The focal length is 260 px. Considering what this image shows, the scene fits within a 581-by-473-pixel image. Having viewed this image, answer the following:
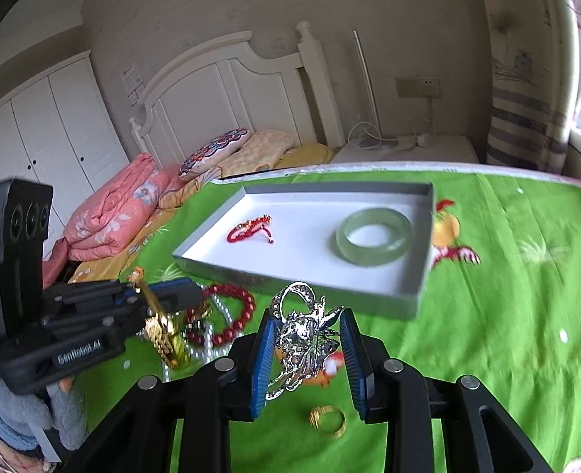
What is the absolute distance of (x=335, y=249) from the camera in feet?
0.874

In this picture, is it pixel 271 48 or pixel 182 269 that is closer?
pixel 182 269

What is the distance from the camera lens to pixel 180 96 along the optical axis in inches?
49.08

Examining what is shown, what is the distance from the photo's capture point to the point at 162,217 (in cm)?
107.7

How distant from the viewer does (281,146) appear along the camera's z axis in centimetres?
106.6

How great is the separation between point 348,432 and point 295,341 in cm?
8.1

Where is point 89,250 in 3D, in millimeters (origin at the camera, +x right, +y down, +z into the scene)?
(-1001, 48, 982)

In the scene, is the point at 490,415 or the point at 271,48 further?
the point at 271,48

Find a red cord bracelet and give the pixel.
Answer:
(247, 231)

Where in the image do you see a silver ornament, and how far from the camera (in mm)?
(305, 341), 111 mm

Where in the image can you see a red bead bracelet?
(242, 316)

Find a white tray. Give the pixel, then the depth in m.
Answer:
(338,289), 0.185 m

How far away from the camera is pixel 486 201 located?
0.249 metres

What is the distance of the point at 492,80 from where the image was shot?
1.514 ft

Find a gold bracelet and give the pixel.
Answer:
(166, 337)

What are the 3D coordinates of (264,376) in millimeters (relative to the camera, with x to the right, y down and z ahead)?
(-10, 51, 84)

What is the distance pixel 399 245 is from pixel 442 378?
0.407ft

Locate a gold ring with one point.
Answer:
(328, 422)

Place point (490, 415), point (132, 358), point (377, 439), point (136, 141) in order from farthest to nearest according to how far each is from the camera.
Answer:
point (136, 141) → point (132, 358) → point (377, 439) → point (490, 415)

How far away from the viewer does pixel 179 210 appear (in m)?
0.520

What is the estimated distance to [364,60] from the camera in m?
0.749

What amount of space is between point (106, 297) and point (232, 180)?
448 millimetres
